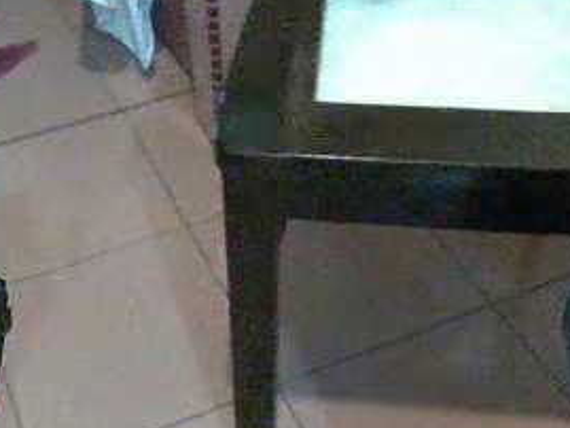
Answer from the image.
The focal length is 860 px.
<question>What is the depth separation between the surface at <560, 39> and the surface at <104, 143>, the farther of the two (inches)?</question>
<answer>20.9 in</answer>
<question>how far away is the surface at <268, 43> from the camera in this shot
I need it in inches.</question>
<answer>26.8 in</answer>
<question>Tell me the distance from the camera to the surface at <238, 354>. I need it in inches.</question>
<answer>29.1 in</answer>
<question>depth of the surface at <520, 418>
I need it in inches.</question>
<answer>35.1 in</answer>
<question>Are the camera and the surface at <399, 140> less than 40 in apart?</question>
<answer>yes</answer>
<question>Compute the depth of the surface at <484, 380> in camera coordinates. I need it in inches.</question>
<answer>36.4 in</answer>
